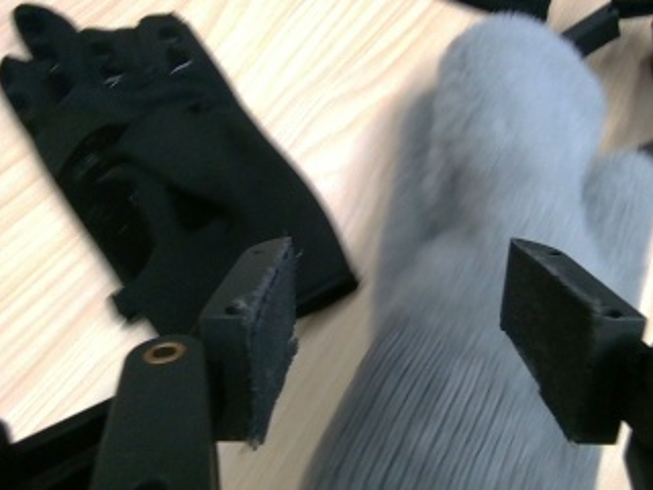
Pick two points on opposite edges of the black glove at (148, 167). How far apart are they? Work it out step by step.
Real size ≈ 8.9 cm
Endpoints: (74, 207), (247, 116)
Apparent size = √((247 − 74)² + (207 − 116)²) = 195 px
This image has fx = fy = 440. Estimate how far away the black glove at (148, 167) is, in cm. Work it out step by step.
Depth = focal length × real size ÷ apparent size = 440 × 8.9 ÷ 195 = 20.1 cm
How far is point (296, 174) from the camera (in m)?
0.210
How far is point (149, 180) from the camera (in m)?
0.192
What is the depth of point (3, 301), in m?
0.185
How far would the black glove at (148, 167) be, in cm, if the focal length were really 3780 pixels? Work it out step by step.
Depth = focal length × real size ÷ apparent size = 3780 × 8.9 ÷ 195 = 172.5 cm
